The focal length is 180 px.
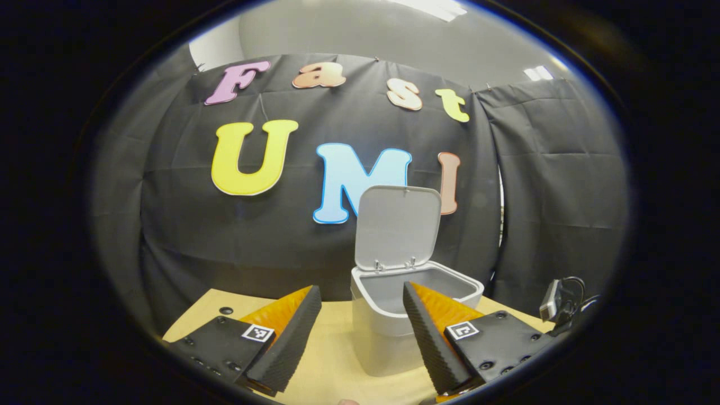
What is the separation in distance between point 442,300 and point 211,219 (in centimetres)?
76.3

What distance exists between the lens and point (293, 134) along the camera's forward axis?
24.32 inches

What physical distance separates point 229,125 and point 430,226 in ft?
2.822

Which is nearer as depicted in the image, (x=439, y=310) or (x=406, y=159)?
(x=439, y=310)

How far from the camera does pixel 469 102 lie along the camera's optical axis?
919mm

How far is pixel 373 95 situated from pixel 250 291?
3.725 ft

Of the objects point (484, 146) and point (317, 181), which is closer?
point (317, 181)

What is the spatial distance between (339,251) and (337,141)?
1.598ft

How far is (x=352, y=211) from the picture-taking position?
0.675m

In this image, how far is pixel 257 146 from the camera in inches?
22.97

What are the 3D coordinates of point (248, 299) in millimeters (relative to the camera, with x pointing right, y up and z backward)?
(-453, -435, -551)

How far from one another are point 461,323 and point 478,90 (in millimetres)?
1756

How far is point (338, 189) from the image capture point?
654 mm

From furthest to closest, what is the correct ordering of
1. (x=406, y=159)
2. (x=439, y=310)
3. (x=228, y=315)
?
(x=406, y=159)
(x=228, y=315)
(x=439, y=310)

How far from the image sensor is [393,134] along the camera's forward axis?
73.5cm

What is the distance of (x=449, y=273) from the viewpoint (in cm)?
36.2

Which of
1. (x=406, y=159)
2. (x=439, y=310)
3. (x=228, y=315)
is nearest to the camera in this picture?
(x=439, y=310)

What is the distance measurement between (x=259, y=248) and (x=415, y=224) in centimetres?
55.0

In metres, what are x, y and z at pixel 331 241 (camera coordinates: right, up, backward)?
(-0.100, -0.147, -0.658)

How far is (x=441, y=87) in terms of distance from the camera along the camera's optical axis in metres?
0.852

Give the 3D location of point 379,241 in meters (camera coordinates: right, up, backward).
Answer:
(0.050, -0.089, -0.408)

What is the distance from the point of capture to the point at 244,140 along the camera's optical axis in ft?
1.857

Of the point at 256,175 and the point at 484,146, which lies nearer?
the point at 256,175
